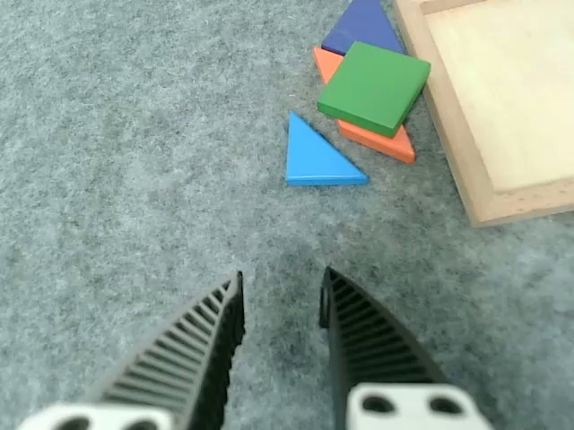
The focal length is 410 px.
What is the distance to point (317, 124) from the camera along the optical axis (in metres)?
0.175

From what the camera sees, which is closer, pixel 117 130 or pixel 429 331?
pixel 429 331

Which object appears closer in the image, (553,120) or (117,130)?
(553,120)

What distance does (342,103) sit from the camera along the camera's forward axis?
6.38 inches

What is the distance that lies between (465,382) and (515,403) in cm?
1.6

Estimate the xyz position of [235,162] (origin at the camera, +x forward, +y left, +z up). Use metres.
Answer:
(0.172, 0.018, 0.020)

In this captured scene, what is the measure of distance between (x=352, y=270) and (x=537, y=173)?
77 mm

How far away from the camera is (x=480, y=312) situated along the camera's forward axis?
14.0 cm

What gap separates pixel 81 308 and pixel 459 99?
6.54 inches

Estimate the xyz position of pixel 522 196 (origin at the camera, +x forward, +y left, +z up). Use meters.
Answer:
(0.144, -0.086, 0.005)

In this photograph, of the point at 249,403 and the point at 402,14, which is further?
the point at 402,14

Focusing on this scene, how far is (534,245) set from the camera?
14.4 centimetres

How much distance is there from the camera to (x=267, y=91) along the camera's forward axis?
0.181 m

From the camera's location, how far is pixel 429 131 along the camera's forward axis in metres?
0.161

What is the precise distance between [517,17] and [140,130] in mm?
168

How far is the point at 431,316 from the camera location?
0.463 ft

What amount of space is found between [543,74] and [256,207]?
123mm

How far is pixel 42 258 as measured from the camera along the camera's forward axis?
0.165 m

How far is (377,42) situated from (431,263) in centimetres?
9.9

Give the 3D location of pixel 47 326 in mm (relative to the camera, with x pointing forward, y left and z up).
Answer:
(154, 86, -44)

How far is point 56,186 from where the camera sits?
0.176m
